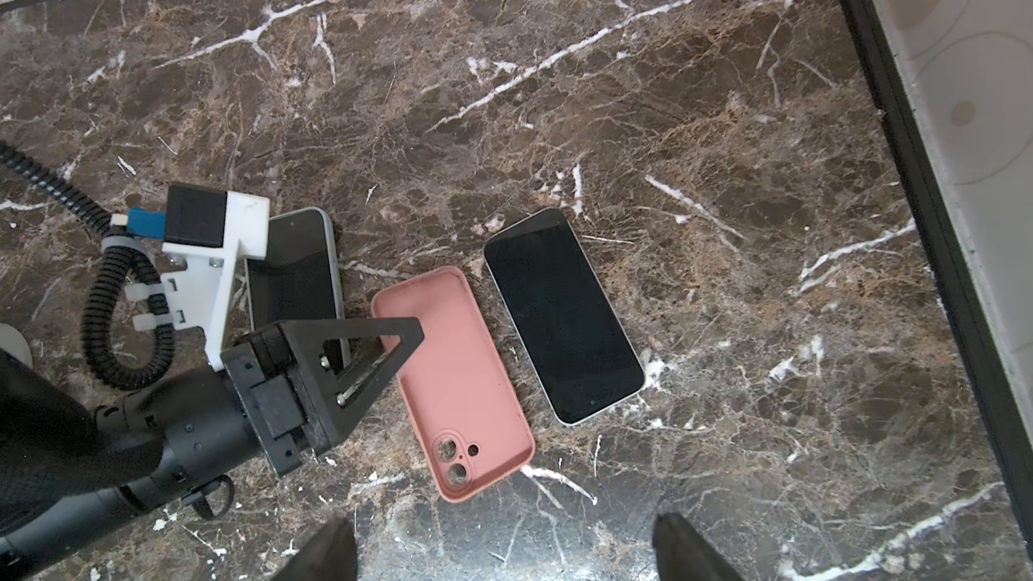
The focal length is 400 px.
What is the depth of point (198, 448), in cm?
19.9
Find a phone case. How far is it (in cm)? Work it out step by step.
Pixel: (472, 429)
Opposite edges: (412, 279), (493, 482)
Size in the image = √((493 - 412)² + (482 - 279)²) = 219 px
Actual size ≈ 15.8 cm
Depth = focal length · actual size / size in the image = 400 · 15.8 / 219 = 28.9 cm
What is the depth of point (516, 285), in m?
0.31
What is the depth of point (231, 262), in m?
0.21
